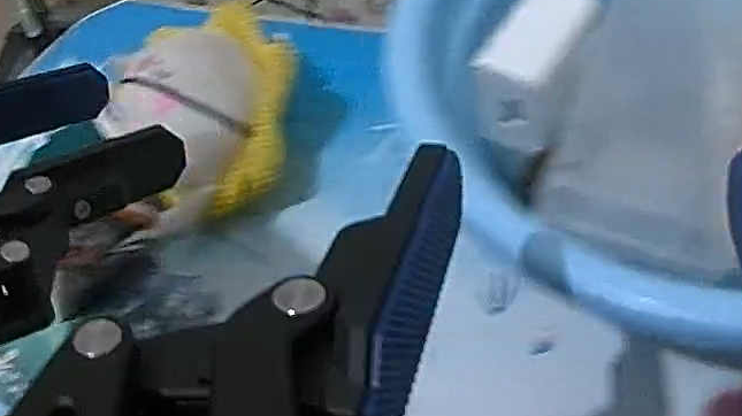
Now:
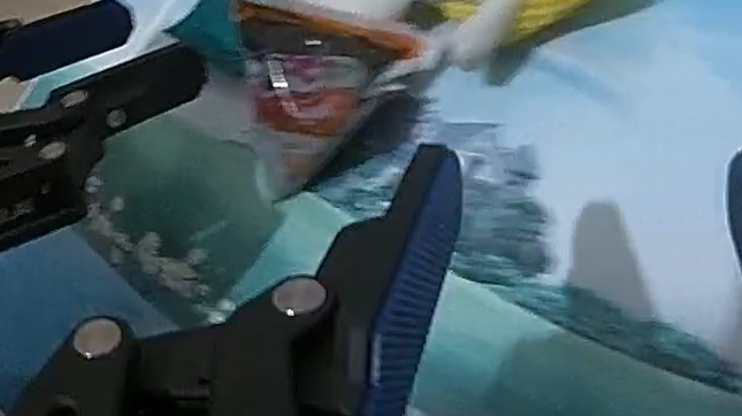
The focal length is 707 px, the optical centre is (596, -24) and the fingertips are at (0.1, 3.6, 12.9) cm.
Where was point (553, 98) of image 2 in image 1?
[234, 262]
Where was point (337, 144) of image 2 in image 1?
[96, 282]
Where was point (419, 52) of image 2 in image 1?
[152, 225]
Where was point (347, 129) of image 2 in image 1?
[101, 273]
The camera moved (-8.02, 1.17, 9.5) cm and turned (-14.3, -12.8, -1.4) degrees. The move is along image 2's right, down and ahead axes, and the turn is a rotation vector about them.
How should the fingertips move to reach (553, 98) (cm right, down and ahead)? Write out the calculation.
Same point in image 1: (234, 262)
Lens distortion: too large to triangulate
Depth ≈ 21.0 cm
Right of the camera = (x − centre x) × depth / focal length = (553 − 596) × 21.0 / 707 = -1.3 cm
Down from the camera = (y − centre y) × depth / focal length = (98 − (-24)) × 21.0 / 707 = 3.6 cm
From the fingertips = (right, down, depth) − fingertips = (-1.3, 3.6, 21.0) − (0.1, 3.6, 12.9) = (-1.4, 0.0, 8.1) cm
Between the fingers? no
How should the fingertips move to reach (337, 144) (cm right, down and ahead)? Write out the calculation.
Same point in image 1: (96, 282)
Lens distortion: too large to triangulate
Depth ≈ 18.8 cm
Right of the camera ≈ -7.4 cm
Down from the camera ≈ 4.8 cm
From the fingertips = (right, down, depth) − fingertips = (-7.4, 4.8, 18.8) − (0.1, 3.6, 12.9) = (-7.5, 1.2, 5.9) cm
Between the fingers? no
